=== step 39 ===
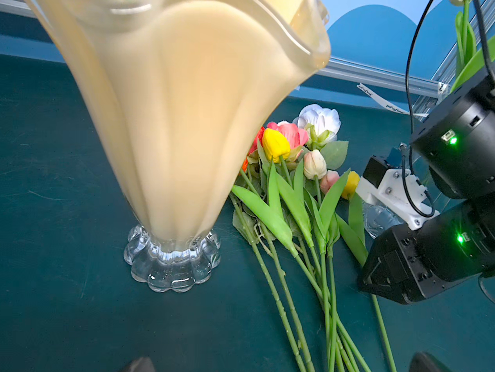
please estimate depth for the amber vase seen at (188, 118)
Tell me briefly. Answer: Close to 123 millimeters.
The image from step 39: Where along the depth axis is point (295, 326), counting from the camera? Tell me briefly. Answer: Close to 245 millimeters.
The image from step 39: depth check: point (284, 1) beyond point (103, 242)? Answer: no
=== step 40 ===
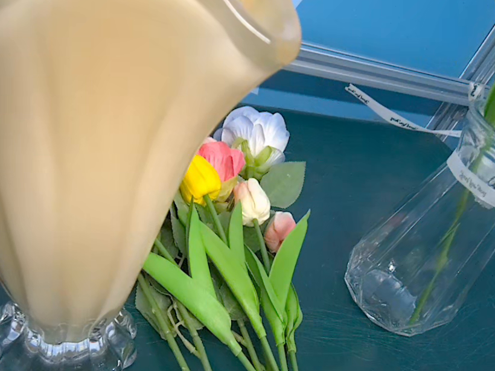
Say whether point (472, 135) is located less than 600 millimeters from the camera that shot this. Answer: yes
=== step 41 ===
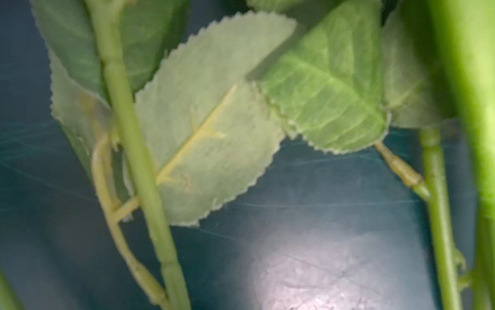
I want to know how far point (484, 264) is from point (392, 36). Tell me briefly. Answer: 68 millimeters or so.
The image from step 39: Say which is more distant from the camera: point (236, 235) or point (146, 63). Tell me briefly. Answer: Point (236, 235), by depth.
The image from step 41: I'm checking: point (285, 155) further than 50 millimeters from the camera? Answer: yes
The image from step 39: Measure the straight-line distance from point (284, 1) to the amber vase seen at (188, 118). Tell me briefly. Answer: Straight line: 88 millimeters.
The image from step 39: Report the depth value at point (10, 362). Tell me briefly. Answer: Point (10, 362) sits about 196 millimeters away.
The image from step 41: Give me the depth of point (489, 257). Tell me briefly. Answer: It's roughly 88 millimeters from the lens.
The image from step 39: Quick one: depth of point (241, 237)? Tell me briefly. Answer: 299 millimeters from the camera.
